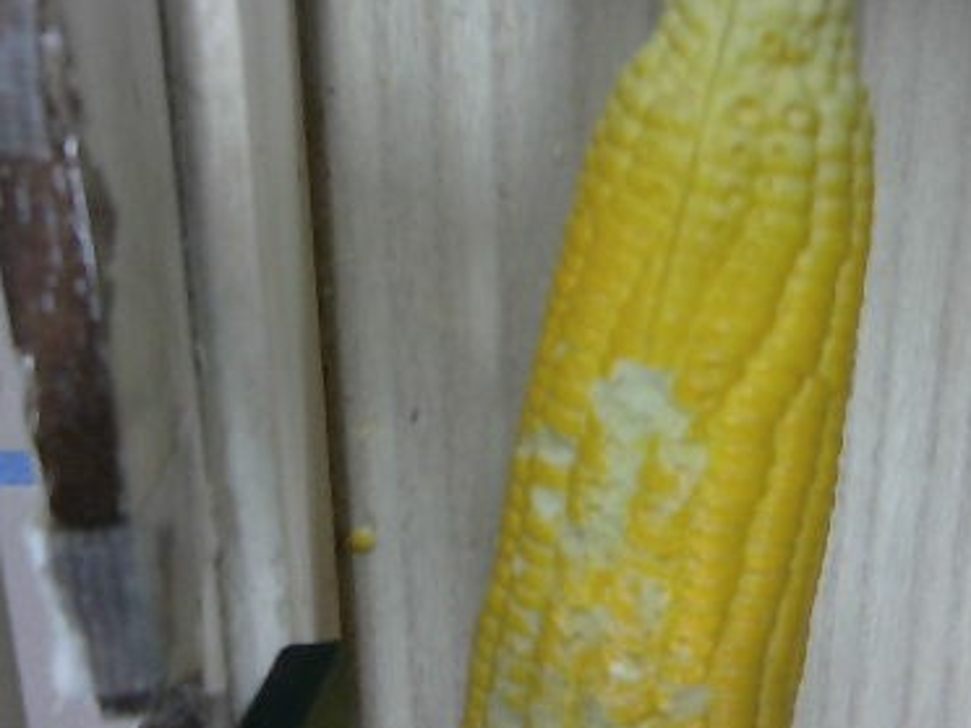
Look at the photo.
How much higher or lower than the tool line is the corn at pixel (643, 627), as seen by the wrist camera? -> up by 0.3 centimeters
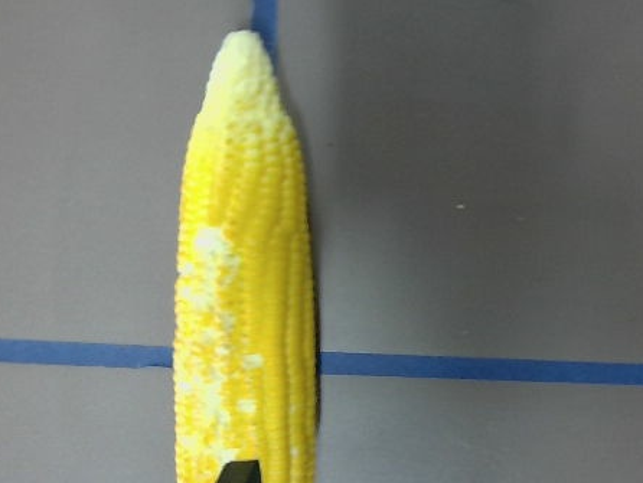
How much higher or lower than the tool line is the corn, as seen by the wrist camera? -> up by 2.9 centimeters
